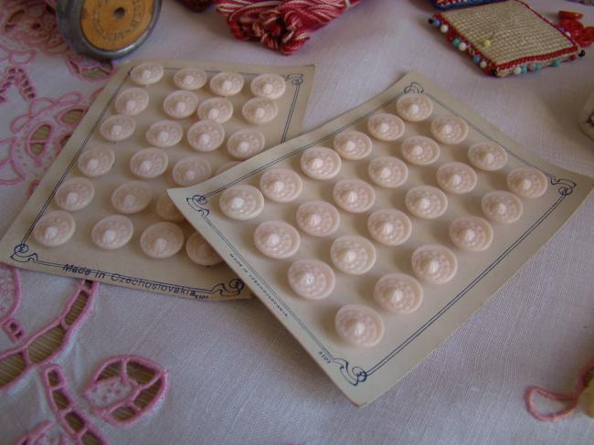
- Tell me the distance from the viewpoint to the pale pink glass button at (359, 325). Use metres.
= 0.192
- Quick one: depth of the spot at pixel (86, 260)? Use metres.
= 0.214
- What depth would a depth sensor at the camera report for the spot at pixel (588, 192)? Use metres.
= 0.220
- How far would I have to move to get from the pale pink glass button at (359, 325) to the spot at pixel (588, 192) in a straight line? Use metres.
= 0.088
- Checking: how far is the spot at pixel (22, 302) from the spot at pixel (86, 260)? Use metres.
= 0.022
- Compute the depth of the spot at pixel (143, 336) in camera coordinates. Use metres.
= 0.201
- So how far away from us is the spot at pixel (22, 302) in this picture? Use metres.
= 0.209
